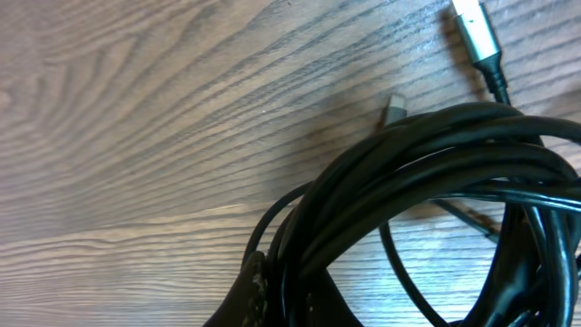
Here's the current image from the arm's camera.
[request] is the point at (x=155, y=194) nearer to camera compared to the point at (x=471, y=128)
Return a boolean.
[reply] false
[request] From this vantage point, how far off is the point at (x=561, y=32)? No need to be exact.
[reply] approx. 126mm
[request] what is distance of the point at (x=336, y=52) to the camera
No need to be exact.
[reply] approx. 153mm
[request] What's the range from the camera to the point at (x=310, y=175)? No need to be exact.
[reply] approx. 175mm
